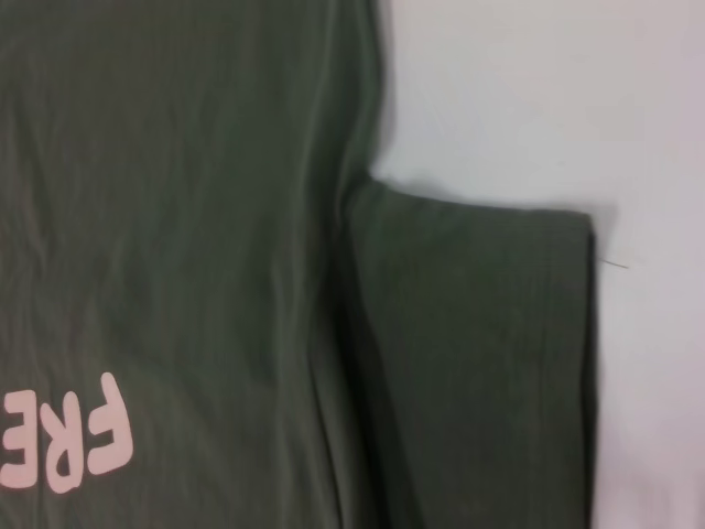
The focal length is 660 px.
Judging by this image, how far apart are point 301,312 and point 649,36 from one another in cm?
15.9

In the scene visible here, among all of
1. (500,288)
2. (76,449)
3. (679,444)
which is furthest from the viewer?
(76,449)

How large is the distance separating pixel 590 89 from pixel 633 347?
0.088m

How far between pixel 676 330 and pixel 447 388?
0.253 feet

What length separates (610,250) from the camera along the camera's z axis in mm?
217

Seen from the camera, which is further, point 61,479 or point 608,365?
point 61,479

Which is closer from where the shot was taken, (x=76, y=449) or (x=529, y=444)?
(x=529, y=444)

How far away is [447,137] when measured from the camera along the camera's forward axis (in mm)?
257

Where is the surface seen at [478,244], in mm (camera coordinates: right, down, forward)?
(43, -8, 241)

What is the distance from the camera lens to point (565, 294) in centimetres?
22.0

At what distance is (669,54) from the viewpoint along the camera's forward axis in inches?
8.53

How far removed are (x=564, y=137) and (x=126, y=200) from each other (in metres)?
0.232

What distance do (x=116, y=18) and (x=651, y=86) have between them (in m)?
0.304

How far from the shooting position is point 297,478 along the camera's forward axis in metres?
0.265

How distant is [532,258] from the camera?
0.749 feet

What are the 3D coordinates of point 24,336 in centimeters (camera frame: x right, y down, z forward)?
(-19.2, 4.0, 38.7)

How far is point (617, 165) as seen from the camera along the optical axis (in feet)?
0.721

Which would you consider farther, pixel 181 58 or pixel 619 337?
pixel 181 58

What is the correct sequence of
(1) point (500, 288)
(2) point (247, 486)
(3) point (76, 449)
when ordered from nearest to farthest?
(1) point (500, 288)
(2) point (247, 486)
(3) point (76, 449)

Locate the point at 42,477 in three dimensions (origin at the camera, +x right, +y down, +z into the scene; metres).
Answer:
(-0.169, 0.112, 0.360)

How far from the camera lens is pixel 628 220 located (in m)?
0.215

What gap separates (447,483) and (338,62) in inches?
6.89

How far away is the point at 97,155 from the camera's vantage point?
1.240 feet
